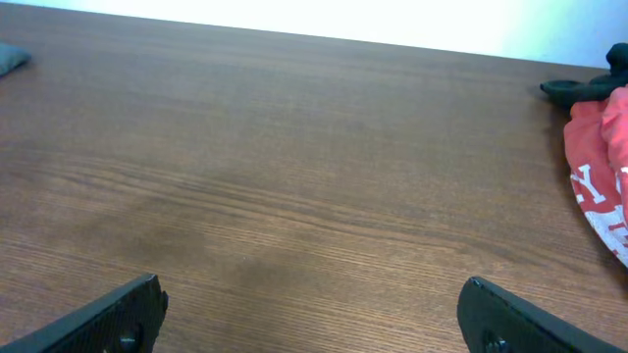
[request] Would the red garment at x=601, y=181 remain out ahead of the end effector after it moves 40cm forward? (yes/no)
[reply] No.
[request] Does the red garment at x=601, y=181 appear on the right-hand side relative to the gripper? (yes/no)
[reply] Yes.
